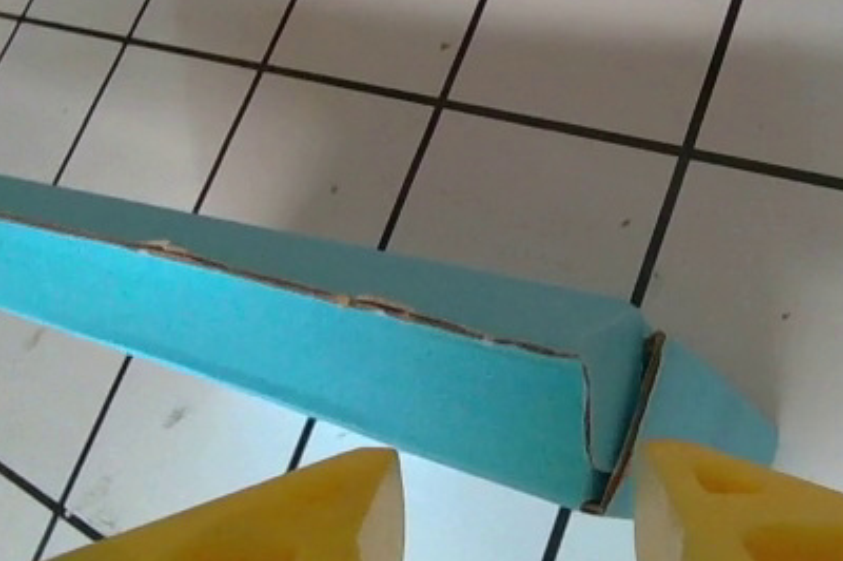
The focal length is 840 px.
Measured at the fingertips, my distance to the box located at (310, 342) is 0.060 metres.
